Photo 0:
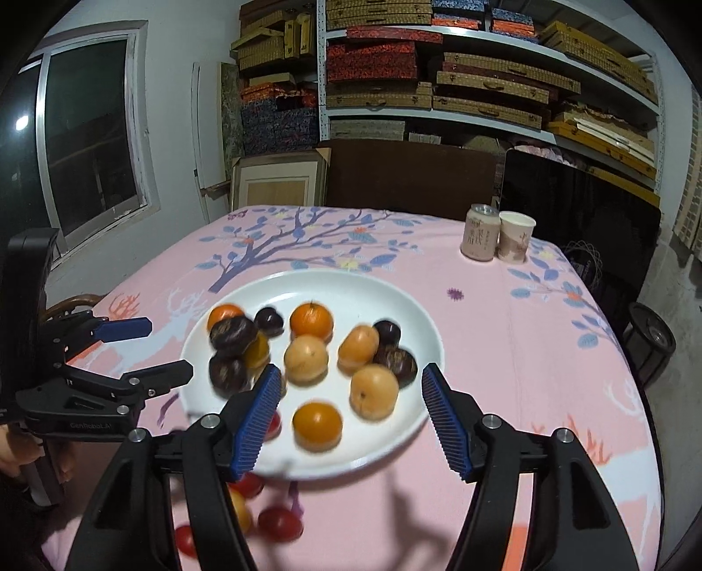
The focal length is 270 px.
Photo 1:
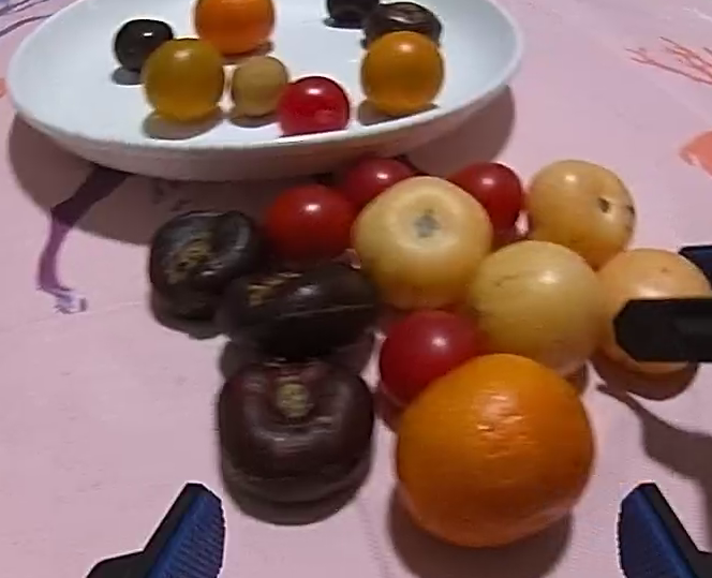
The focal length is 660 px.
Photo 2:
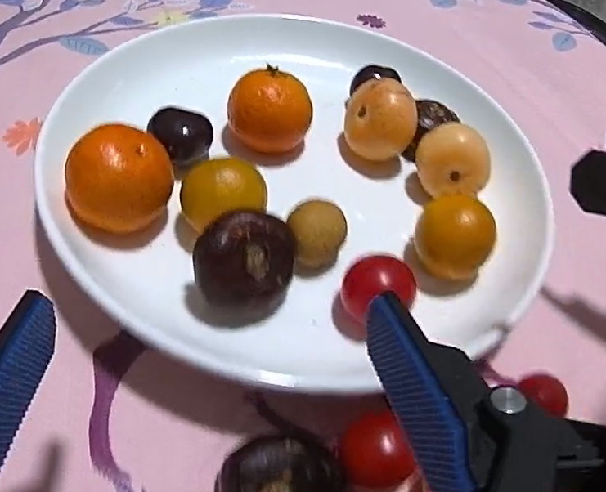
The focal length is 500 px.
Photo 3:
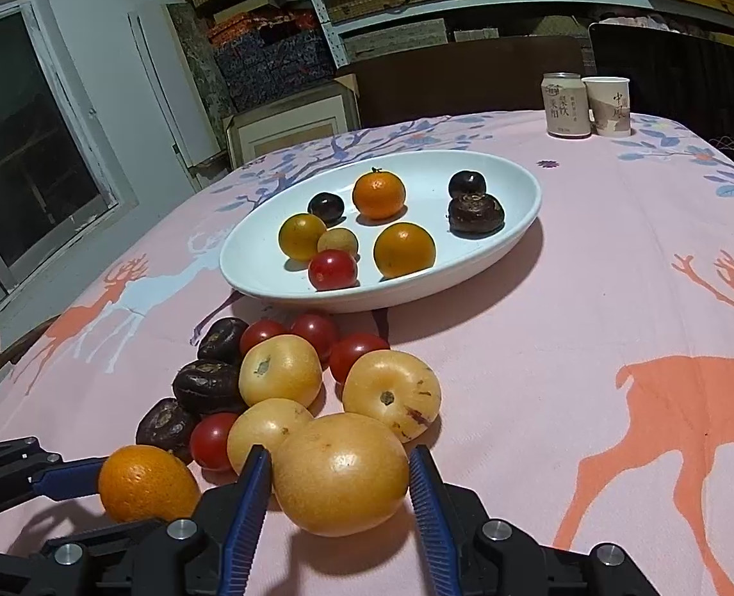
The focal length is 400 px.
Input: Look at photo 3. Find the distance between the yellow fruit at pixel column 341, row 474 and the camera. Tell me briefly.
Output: Roughly 10.3 centimetres from the viewpoint.
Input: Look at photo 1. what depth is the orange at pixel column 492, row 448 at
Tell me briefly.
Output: 13.3 centimetres or so.
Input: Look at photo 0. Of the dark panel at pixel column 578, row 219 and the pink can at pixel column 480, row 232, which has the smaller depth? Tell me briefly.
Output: The pink can is the nearer one.
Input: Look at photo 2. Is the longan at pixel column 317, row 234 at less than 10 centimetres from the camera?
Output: No.
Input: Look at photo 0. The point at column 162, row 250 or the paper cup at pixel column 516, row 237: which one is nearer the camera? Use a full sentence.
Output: It looks like the paper cup at pixel column 516, row 237 is nearer.
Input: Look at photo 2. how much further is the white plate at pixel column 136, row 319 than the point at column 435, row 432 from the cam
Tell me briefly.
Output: 7.3 centimetres, approximately.
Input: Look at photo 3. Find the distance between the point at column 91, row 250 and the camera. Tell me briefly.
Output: About 119.5 centimetres from the camera.
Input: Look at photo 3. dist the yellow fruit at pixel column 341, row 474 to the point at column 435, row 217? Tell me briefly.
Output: Roughly 25.6 centimetres in a straight line.
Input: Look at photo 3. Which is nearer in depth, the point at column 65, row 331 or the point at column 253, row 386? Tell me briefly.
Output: Should be the point at column 253, row 386.
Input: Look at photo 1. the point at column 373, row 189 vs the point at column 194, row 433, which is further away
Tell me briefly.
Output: the point at column 373, row 189
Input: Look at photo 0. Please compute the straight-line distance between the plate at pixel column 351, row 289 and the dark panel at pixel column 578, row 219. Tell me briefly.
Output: Roughly 123.1 centimetres in a straight line.
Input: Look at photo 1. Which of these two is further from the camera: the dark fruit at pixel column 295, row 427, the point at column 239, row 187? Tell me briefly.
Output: The point at column 239, row 187 lies farther out.
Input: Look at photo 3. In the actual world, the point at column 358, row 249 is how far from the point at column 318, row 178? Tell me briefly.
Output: approx 14.3 centimetres
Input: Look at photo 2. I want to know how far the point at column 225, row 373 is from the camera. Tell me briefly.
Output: Depth: 15.5 centimetres.
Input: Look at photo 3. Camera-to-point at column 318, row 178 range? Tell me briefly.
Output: Estimated at 40.7 centimetres.
